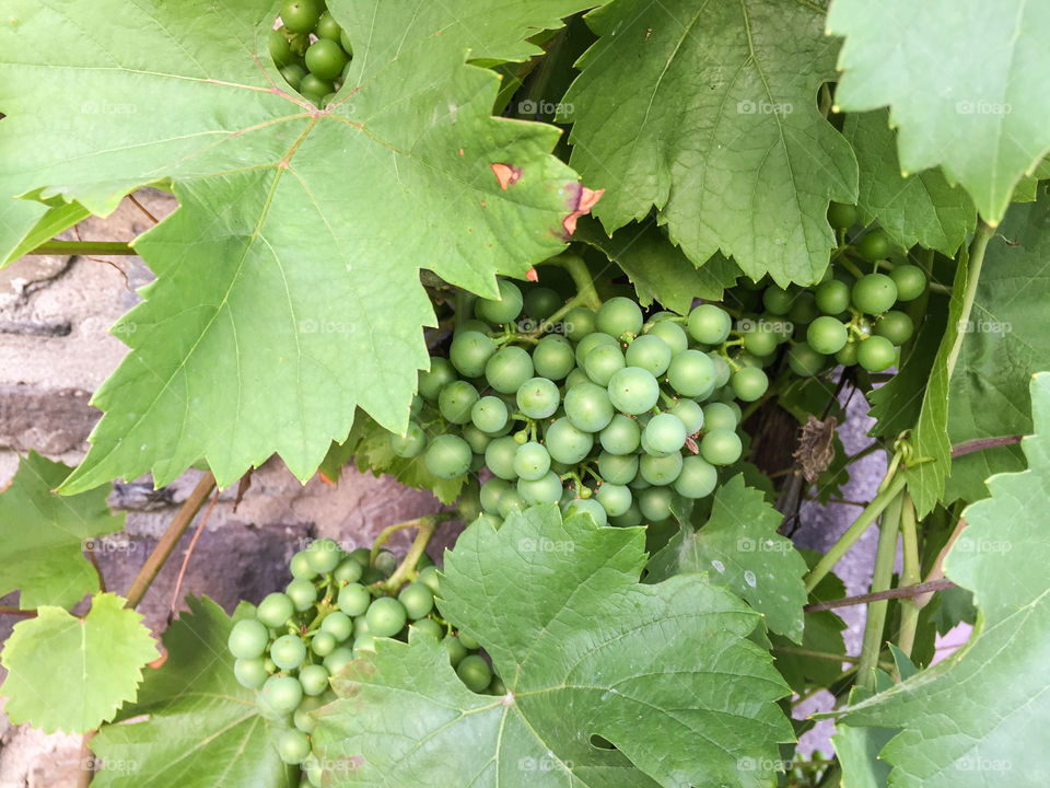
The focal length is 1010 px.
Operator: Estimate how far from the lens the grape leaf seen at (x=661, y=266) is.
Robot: about 29 cm
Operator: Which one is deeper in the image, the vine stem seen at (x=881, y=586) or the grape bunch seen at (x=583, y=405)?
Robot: the vine stem
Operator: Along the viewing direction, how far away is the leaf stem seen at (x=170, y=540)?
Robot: about 35 cm
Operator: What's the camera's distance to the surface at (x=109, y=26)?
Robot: about 27 cm
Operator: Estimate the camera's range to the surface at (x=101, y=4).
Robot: about 27 cm
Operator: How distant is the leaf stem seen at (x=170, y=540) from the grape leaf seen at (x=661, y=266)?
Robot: about 19 cm
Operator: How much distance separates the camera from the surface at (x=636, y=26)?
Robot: about 27 cm
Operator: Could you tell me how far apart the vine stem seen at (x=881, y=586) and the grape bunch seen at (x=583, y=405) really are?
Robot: about 12 cm
